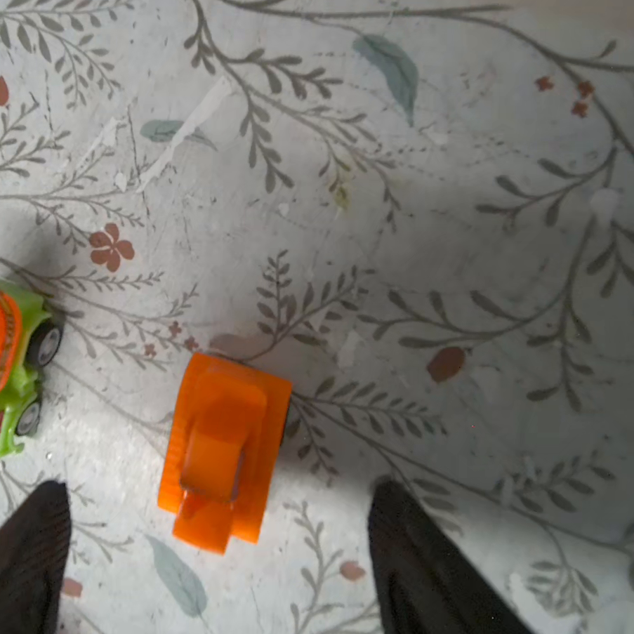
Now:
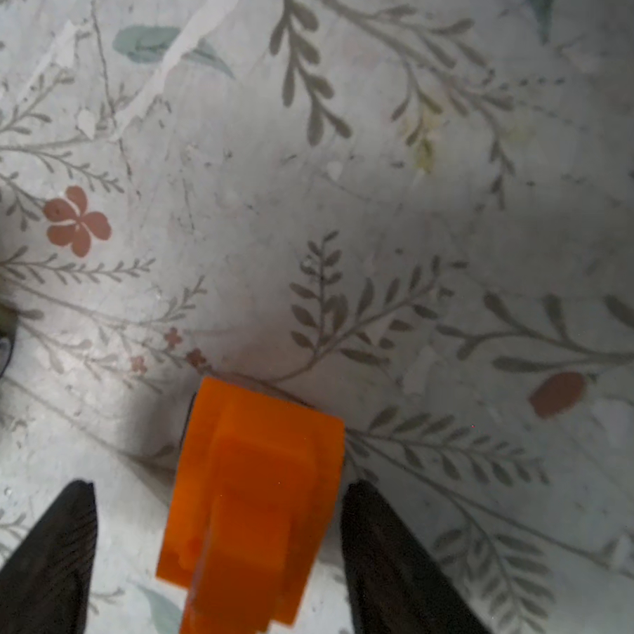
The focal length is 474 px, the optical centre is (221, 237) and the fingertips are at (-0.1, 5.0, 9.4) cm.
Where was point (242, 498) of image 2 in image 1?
[213, 419]
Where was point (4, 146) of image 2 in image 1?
[65, 197]
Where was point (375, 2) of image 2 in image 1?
[304, 104]
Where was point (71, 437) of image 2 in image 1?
[99, 408]
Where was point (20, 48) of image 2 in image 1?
[80, 134]
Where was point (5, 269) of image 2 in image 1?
[60, 282]
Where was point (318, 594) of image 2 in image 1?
[283, 535]
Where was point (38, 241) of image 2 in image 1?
[83, 261]
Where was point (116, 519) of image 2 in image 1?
[130, 476]
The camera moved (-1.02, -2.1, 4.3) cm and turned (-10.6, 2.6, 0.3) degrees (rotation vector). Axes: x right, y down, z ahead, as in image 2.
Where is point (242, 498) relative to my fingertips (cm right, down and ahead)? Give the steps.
Same point in image 1: (213, 419)
Lens distortion: small
Corrected for the turn = (213, 419) rotated by (10.6, -2.6, -0.3) degrees = (193, 324)
Parallax in y = 324 - 498 = -174 px
Pixels from centre = 324 - 237 = 87 px
Depth = (focal length * move down - pixels from centre * move ahead) / parallax = (474 * (-2.1) - 87 * 4.3) / (-174) = (-995.4 - 374.1) / (-174) = -1369.5 / (-174) = 7.9 cm
Right of the camera ≈ 0.4 cm
Down from the camera ≈ 4.1 cm
Offset = (right, down, depth) - fingertips = (0.4, 4.1, 7.9) - (-0.1, 5.0, 9.4) = (0.5, -0.9, -1.5) cm
Is that point where the fingertips would close? maybe
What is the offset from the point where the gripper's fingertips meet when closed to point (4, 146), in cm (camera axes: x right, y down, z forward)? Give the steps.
Same point in image 1: (65, 197)
Lens distortion: small
Corrected for the turn = (65, 197) rotated by (10.6, -2.6, -0.3) degrees = (35, 106)
Parallax in y = 106 - 146 = -40 px
Pixels from centre = 106 - 237 = -131 px
Depth = (focal length * move down - pixels from centre * move ahead) / parallax = (474 * (-2.1) - (-131) * 4.3) / (-40) = (-995.4 - (-563.3)) / (-40) = -432.1 / (-40) = 10.8 cm
Right of the camera ≈ -4.9 cm
Down from the camera ≈ -1.9 cm
Offset = (right, down, depth) - fingertips = (-4.9, -1.9, 10.8) - (-0.1, 5.0, 9.4) = (-4.8, -6.9, 1.4) cm
Is that point where the fingertips would close? no
